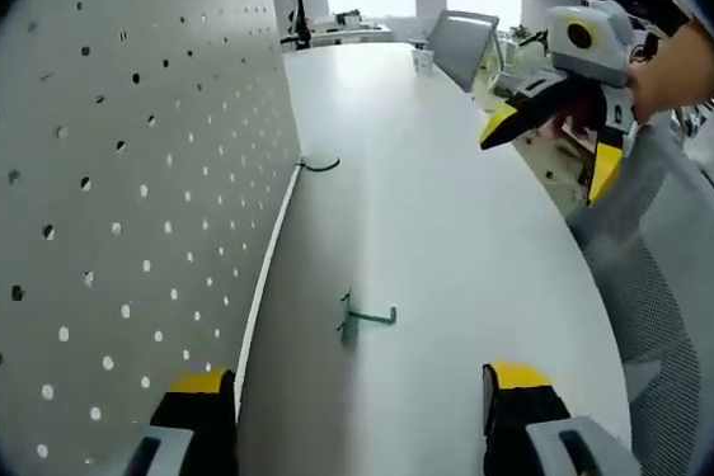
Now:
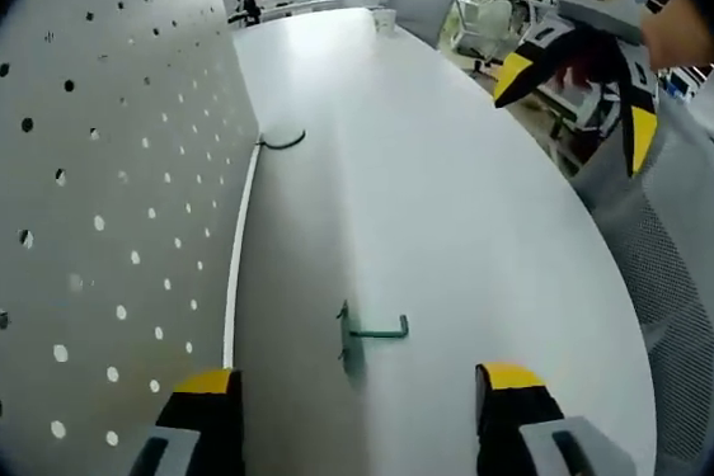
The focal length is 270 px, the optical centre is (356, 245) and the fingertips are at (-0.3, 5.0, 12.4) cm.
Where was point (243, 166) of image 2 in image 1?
[284, 181]
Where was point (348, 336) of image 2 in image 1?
[347, 315]
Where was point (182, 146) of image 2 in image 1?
[222, 147]
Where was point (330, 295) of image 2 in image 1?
[340, 284]
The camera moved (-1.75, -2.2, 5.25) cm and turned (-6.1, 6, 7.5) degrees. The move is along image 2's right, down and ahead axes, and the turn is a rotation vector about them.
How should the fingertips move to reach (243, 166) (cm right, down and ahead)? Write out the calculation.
Match in image 1: (284, 181)
Lens distortion: small
With the camera's turn undone = (284, 181) rotated by (6.1, -6, -7.5) degrees = (240, 160)
Parallax in y = 160 - 166 = -6 px, too small to triangulate
Estimated depth ~ 24.0 cm
Right of the camera ~ -11.1 cm
Down from the camera ~ -7.7 cm
Offset = (right, down, depth) - fingertips = (-11.1, -7.7, 24.0) - (-0.3, 5.0, 12.4) = (-10.8, -12.7, 11.6) cm
Between the fingers? no
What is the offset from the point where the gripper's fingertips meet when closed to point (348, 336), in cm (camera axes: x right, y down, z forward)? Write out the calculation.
Match in image 1: (347, 315)
Lens distortion: small
With the camera's turn undone = (347, 315) rotated by (6.1, -6, -7.5) degrees = (326, 288)
Parallax in y = 288 - 336 = -48 px
Pixels from centre = 288 - 245 = 43 px
Depth = (focal length * move down - pixels from centre * move ahead) / parallax = (270 * (-2.2) - 43 * 5.25) / (-48) = (-594 - 225.75) / (-48) = -819.75 / (-48) = 17.1 cm
Right of the camera ~ -0.5 cm
Down from the camera ~ 6.0 cm
Offset = (right, down, depth) - fingertips = (-0.5, 6.0, 17.1) - (-0.3, 5.0, 12.4) = (-0.2, 1.0, 4.7) cm
Between the fingers? no
